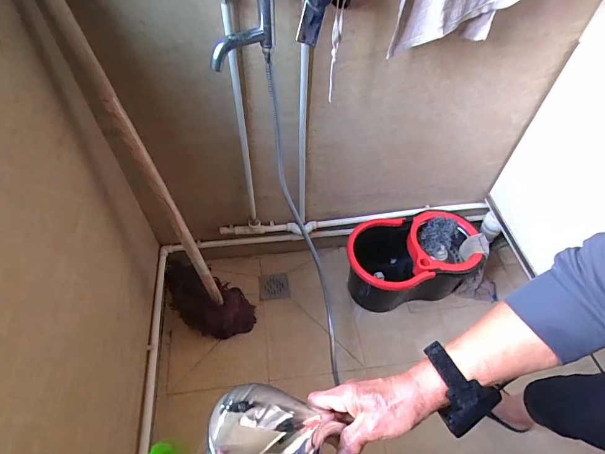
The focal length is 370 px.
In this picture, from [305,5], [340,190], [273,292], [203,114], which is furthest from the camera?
[273,292]

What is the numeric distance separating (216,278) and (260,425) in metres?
0.851

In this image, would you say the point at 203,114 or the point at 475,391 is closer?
the point at 475,391

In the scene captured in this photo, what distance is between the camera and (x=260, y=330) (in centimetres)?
116.0

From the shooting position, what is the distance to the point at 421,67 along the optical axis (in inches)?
31.50

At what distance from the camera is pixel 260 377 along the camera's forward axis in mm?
1066

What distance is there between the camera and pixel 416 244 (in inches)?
45.14

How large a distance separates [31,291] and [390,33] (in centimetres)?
77.6

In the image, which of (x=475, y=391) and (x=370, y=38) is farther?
(x=370, y=38)

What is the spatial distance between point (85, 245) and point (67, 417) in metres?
0.299

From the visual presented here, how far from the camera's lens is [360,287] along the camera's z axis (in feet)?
3.827

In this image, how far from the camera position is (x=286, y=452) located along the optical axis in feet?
1.369

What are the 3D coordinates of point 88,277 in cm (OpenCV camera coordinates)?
(-41.8, 9.9, 72.3)

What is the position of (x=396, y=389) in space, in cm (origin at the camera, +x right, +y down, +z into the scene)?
(10.2, 17.5, 40.1)

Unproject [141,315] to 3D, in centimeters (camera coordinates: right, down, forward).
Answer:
(-43.1, 23.6, 98.8)

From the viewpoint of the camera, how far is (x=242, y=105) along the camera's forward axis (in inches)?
31.42

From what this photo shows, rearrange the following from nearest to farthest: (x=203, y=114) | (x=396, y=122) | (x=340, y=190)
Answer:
(x=203, y=114)
(x=396, y=122)
(x=340, y=190)

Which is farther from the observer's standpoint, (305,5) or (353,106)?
(353,106)

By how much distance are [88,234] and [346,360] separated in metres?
0.774

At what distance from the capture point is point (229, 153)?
3.037ft

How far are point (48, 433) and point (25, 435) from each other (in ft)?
0.186

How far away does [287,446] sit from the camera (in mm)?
420

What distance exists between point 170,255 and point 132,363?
366mm
